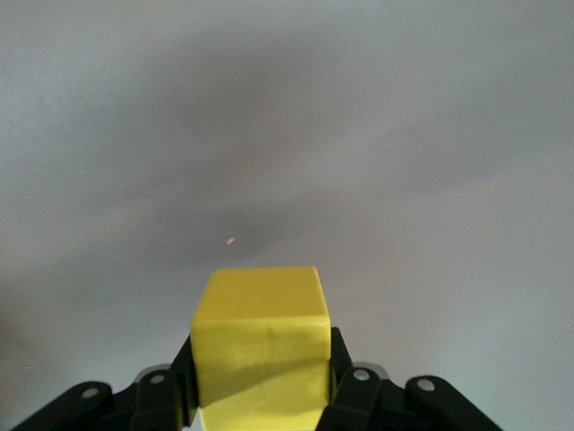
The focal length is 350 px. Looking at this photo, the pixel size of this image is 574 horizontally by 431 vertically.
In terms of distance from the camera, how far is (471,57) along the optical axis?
0.748 ft

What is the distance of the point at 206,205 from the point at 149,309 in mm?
146

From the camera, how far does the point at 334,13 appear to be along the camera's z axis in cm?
21.7

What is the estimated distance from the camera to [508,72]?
232 millimetres

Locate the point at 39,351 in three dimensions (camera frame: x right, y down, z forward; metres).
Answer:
(-0.291, 0.156, 0.399)

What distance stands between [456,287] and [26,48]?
397mm

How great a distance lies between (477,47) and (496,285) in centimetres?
21.9

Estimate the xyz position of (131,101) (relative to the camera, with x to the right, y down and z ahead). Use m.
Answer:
(-0.114, -0.083, 0.249)

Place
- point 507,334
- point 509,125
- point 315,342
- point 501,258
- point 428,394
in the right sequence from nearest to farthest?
1. point 428,394
2. point 315,342
3. point 509,125
4. point 501,258
5. point 507,334

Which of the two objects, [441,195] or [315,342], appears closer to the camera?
[315,342]

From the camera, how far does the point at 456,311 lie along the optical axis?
34.8cm

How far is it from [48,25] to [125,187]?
0.119 meters

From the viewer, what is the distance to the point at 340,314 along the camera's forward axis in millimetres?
355

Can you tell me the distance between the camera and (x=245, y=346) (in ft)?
0.397

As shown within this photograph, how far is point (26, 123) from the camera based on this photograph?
0.849ft

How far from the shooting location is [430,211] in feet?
0.950

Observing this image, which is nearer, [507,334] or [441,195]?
[441,195]

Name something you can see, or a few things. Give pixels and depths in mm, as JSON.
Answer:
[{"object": "yellow block", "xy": [260, 355], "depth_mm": 122}]
